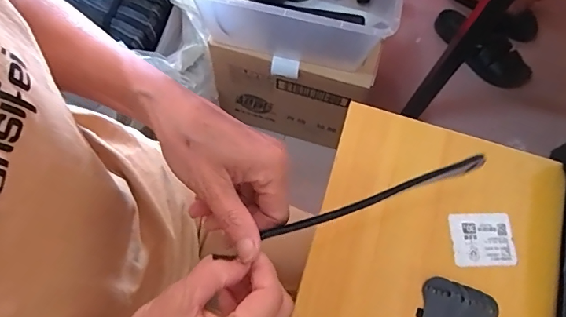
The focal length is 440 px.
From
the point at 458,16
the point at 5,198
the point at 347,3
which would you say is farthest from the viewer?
the point at 458,16

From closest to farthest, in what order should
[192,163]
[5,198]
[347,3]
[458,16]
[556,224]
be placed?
[5,198] → [192,163] → [556,224] → [347,3] → [458,16]

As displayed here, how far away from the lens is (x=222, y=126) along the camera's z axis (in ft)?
0.90

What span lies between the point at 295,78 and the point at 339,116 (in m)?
0.18

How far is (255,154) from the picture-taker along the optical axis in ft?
0.89

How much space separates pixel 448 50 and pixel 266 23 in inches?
22.67

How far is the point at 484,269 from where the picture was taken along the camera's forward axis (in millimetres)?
405

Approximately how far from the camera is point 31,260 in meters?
0.24

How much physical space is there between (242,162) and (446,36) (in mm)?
972

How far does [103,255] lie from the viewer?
0.31m

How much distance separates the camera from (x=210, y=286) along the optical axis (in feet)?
0.81

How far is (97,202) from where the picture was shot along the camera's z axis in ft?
0.98

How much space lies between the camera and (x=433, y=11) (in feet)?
3.79

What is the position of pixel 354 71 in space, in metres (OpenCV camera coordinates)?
(0.116, -0.142, 0.709)

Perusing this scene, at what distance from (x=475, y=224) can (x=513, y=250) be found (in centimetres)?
4.1

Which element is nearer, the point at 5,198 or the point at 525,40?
the point at 5,198

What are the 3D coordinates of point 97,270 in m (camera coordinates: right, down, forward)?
(-0.129, 0.078, 0.305)

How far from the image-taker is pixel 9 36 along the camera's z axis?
246 mm

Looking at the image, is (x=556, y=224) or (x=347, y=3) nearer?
(x=556, y=224)

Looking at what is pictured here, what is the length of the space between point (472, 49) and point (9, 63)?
1.04 metres

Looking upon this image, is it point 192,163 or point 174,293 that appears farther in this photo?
point 192,163

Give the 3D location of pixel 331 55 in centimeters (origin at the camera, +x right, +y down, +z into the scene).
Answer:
(7.8, -16.6, 70.2)

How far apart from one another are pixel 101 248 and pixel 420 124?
0.32 metres
